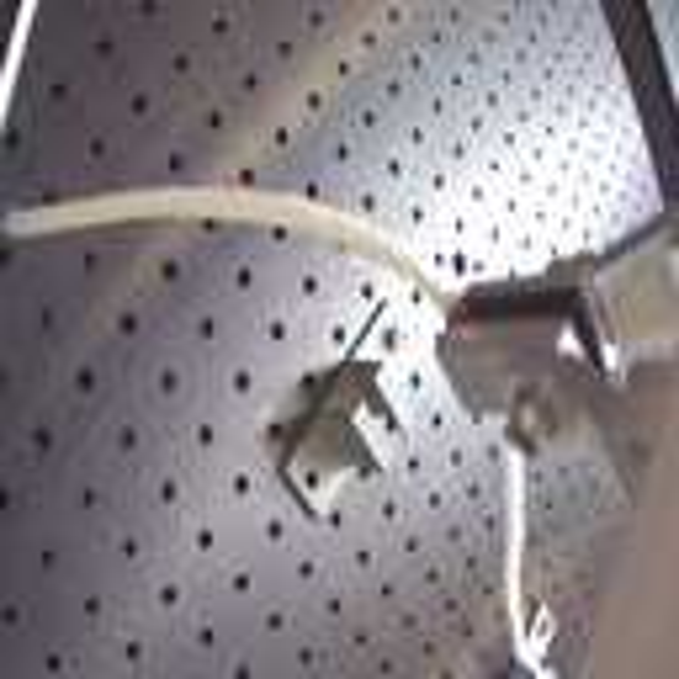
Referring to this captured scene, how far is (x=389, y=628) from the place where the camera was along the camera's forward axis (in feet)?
0.983

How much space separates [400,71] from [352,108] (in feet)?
0.136

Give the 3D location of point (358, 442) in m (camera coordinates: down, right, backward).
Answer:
(0.034, 0.006, -0.256)

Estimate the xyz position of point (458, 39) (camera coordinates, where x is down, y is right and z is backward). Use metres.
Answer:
(-0.146, 0.073, -0.331)

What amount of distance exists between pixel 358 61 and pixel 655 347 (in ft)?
1.325

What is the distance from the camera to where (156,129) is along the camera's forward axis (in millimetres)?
221

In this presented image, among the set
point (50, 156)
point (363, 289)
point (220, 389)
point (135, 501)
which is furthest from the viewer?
point (363, 289)

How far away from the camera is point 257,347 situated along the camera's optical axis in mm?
251

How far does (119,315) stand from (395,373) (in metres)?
0.147

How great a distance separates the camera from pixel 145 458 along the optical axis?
22.0 centimetres

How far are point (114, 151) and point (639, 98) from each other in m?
0.706

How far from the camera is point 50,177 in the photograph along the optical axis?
195 mm

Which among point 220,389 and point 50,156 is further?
point 220,389

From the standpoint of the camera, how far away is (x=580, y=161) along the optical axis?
42.0 cm

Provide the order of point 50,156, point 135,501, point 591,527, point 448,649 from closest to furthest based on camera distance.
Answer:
point 50,156 → point 135,501 → point 448,649 → point 591,527

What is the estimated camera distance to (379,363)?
0.260m

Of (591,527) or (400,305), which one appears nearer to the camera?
(400,305)

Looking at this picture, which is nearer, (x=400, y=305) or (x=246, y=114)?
(x=246, y=114)

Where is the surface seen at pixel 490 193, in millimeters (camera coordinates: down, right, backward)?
(-73, 95, -349)

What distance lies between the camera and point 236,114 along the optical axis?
0.797 ft

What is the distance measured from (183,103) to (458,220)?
0.576 ft

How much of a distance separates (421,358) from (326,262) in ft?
0.244

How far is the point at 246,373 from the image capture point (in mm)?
248
